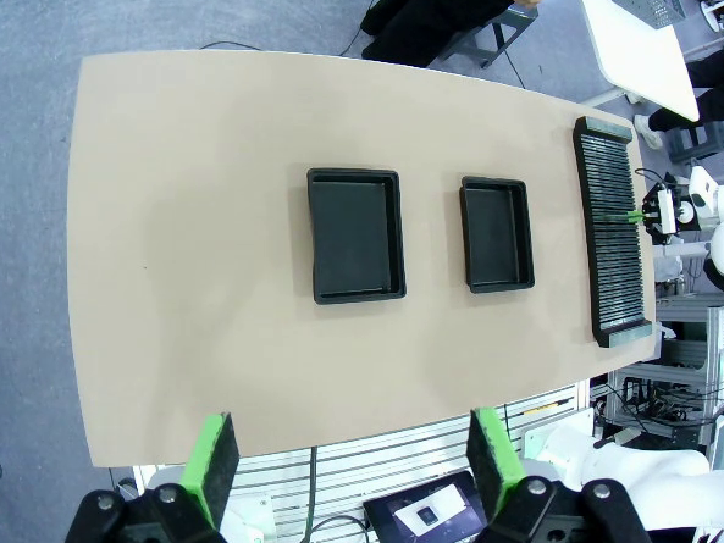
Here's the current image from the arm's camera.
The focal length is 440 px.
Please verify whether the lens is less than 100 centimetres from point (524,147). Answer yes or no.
yes
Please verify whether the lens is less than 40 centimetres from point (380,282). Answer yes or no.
no
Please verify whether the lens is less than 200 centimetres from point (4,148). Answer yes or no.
yes
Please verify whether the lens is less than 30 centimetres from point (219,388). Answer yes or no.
no
